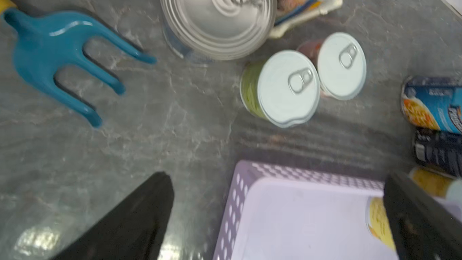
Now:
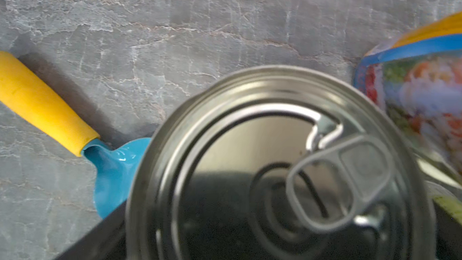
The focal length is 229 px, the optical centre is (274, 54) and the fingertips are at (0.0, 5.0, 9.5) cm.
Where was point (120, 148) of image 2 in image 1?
[43, 18]
